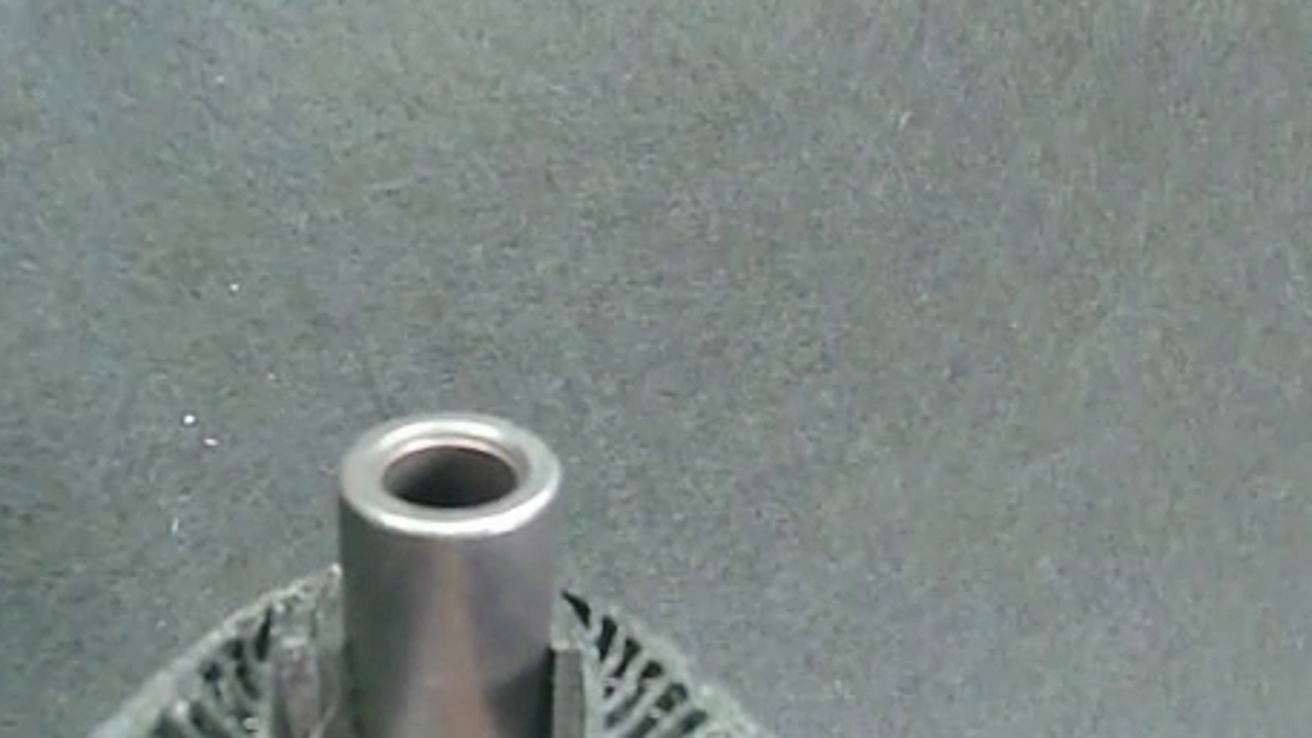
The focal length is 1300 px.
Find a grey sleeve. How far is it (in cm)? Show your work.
Location: (446, 595)
Opposite edges: (345, 630), (549, 630)
Size in pixels = 549 - 345 = 204 px
True size ≈ 1.8 cm
Depth = focal length × true size / size in pixels = 1300 × 1.8 / 204 = 11.5 cm
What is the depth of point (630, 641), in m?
0.118
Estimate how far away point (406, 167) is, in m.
0.192
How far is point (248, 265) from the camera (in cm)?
17.9
